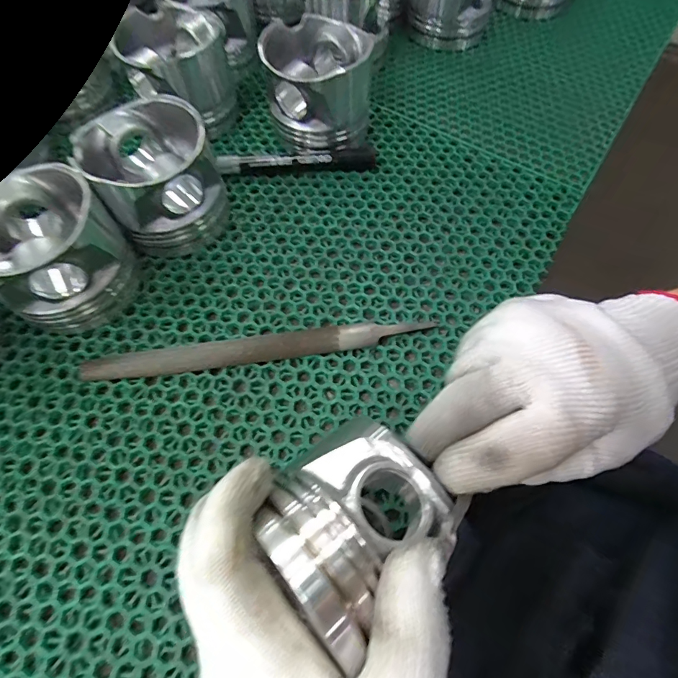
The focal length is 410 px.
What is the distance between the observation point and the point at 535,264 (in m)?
0.313

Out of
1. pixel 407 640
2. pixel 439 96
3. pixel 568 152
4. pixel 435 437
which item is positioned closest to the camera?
pixel 407 640

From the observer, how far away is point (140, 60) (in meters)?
0.319

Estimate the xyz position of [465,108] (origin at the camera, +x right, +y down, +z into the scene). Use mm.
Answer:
(124, -227, 401)

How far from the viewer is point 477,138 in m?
0.382

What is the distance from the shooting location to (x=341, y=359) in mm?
281

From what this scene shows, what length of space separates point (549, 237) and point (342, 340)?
7.45 inches

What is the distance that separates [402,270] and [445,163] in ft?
0.404

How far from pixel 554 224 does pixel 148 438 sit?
0.341 m

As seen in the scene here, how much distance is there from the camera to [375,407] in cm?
26.7

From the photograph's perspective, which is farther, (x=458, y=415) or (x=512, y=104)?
(x=512, y=104)

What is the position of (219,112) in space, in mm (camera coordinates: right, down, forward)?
(-111, -211, 379)

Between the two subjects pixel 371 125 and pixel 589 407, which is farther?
pixel 371 125

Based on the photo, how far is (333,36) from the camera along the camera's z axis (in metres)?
0.331

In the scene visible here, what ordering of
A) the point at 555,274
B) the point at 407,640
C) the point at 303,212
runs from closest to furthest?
the point at 407,640, the point at 303,212, the point at 555,274

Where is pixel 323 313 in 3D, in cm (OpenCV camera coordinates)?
(-1.1, -1.9, 29.7)

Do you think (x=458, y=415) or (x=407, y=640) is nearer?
(x=407, y=640)

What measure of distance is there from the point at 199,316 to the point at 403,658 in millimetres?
238

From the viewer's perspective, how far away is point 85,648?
0.689ft

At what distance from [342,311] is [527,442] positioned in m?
0.173

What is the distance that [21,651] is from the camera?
0.210m

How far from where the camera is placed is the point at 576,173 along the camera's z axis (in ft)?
1.179

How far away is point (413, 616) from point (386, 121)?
388 mm
